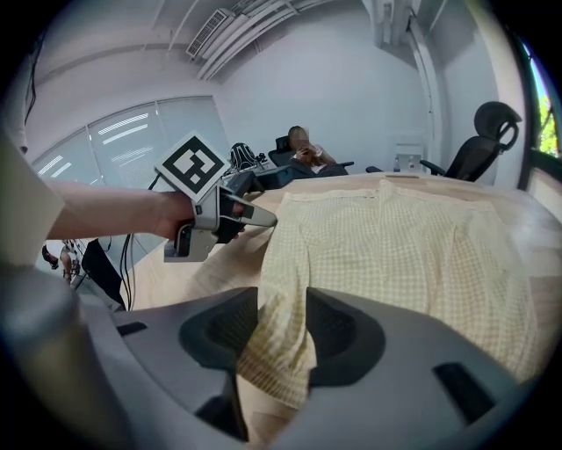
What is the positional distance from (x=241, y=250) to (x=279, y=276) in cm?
10.9

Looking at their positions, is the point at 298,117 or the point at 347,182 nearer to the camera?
the point at 347,182

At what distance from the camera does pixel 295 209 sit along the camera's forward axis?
1.023ft

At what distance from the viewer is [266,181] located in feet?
1.733

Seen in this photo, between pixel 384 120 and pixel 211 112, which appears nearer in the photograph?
pixel 384 120

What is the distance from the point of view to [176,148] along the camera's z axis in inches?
4.36

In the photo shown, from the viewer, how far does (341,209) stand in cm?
26.0

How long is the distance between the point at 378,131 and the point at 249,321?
1.937 metres

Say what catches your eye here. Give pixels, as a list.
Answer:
- pants (413, 246)

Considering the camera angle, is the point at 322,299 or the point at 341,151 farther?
the point at 341,151

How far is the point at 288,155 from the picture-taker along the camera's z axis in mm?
1296

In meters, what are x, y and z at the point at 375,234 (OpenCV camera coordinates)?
(0.138, 0.017, 0.168)

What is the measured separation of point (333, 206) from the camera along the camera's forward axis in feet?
0.904

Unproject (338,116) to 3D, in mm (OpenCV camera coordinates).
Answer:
(708, -1297, 1292)

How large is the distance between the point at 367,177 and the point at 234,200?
0.446m

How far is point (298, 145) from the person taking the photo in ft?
3.695

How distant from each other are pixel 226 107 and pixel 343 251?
2.967 meters

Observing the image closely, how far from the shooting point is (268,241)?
241 millimetres
